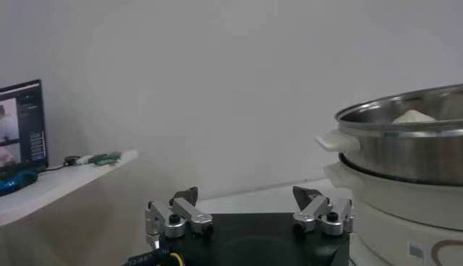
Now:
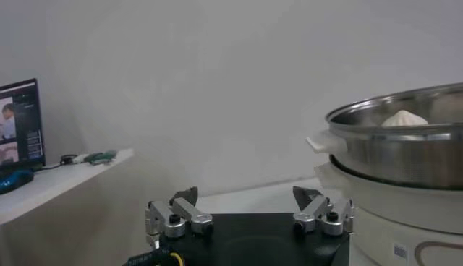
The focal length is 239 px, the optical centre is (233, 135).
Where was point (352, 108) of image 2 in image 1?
[361, 108]
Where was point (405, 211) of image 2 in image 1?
[420, 210]
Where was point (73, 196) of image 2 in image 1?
[75, 199]
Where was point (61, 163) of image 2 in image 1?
[65, 165]
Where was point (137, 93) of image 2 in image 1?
[140, 94]
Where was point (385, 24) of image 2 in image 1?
[391, 25]
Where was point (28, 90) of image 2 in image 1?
[32, 91]
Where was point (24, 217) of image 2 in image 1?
[25, 219]
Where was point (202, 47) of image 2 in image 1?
[207, 47]
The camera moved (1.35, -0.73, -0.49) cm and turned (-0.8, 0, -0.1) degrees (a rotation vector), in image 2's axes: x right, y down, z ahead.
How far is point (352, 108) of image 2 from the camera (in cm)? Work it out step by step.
Match in image 1: (361, 108)
Lens distortion: small
Corrected for the turn = (361, 108) rotated by (0.8, 0, 0.1) degrees = (361, 105)
Shift in x = 361 − 352 = 9 px, too small to triangulate
Estimated depth ≈ 46.7 cm
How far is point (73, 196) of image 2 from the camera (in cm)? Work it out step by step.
Match in image 1: (75, 199)
Lens distortion: small
Corrected for the turn = (75, 199) rotated by (0.8, 0, 0.1) degrees = (75, 195)
Shift in x = 75 − 73 = 2 px, too small to triangulate
Estimated depth ≈ 80.9 cm
